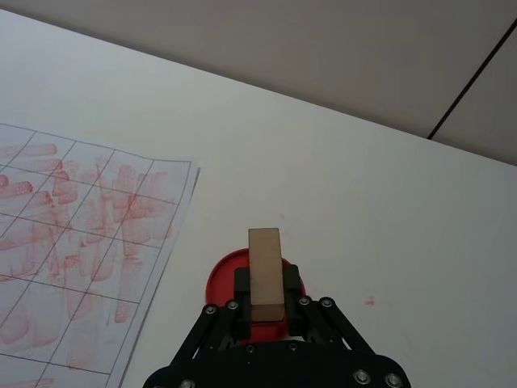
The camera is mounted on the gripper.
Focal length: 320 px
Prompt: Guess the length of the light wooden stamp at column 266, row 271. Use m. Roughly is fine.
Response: 0.05 m.

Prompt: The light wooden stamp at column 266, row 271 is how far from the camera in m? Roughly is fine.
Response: 0.17 m.

